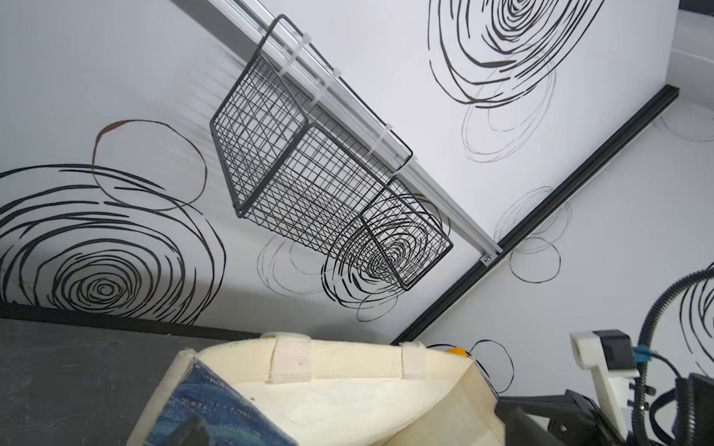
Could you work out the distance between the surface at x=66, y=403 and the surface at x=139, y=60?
Roughly 34.8 cm.
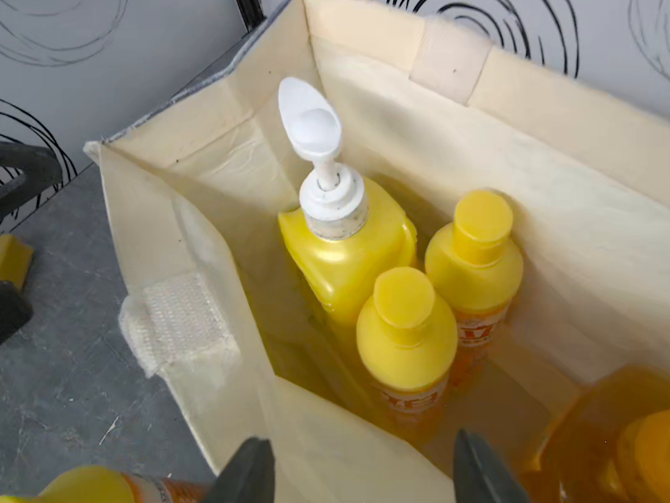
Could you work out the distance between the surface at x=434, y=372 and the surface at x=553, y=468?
Roughly 6.8 cm.
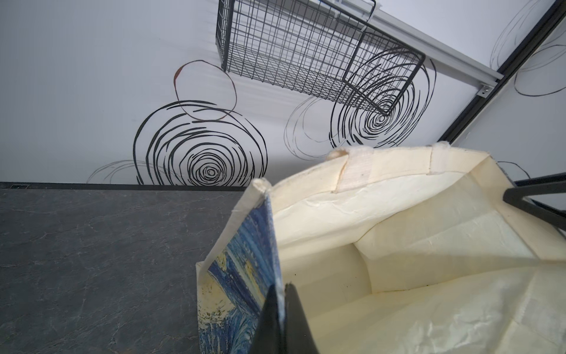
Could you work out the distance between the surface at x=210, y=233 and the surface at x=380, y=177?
Roughly 34.8 cm.
